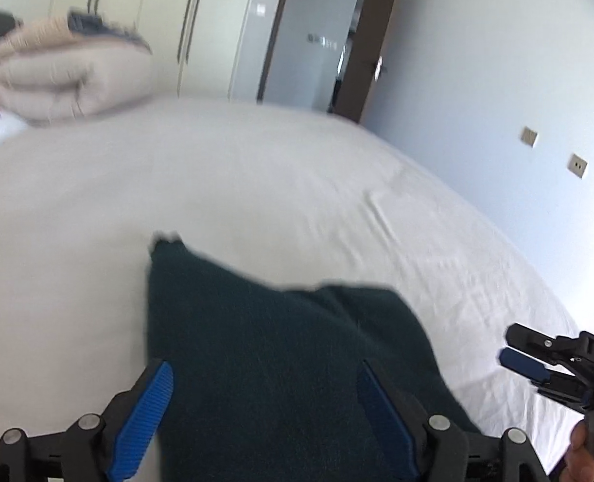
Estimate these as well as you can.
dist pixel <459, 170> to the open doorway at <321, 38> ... 264.5 cm
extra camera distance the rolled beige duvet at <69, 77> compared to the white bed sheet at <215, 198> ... 24.0 cm
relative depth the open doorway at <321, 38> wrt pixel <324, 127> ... 192.8 cm
